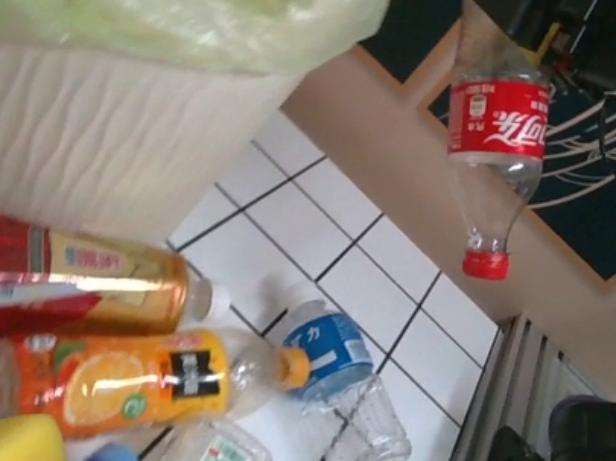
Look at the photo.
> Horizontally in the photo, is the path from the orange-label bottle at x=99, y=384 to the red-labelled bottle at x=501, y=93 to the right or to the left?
right
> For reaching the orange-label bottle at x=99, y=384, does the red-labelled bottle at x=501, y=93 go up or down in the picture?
down
